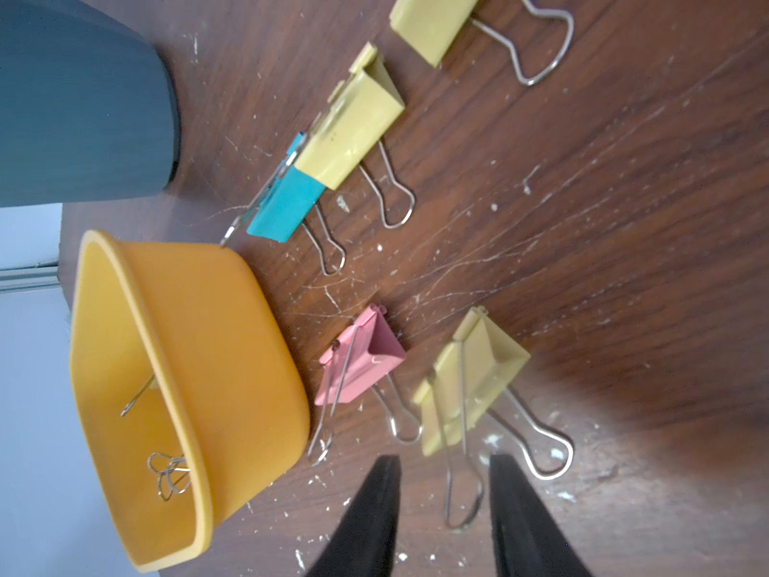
1. Find the gripper displacement, left-right and up-down in the camera view, that aligns it with the yellow clip at (365, 101). No need to be exact.
Left by 3 cm and up by 9 cm
2. left or right of the gripper, the pink clip at (378, 353)?
Left
3. Checking: how far is the pink clip at (378, 353) from my camera right now? No need to be exact.
14 cm
4. How far in front of the tool tip does the yellow clip at (365, 101) sit along the tool axis, ignoring sideways offset? No need to be exact.
8 cm
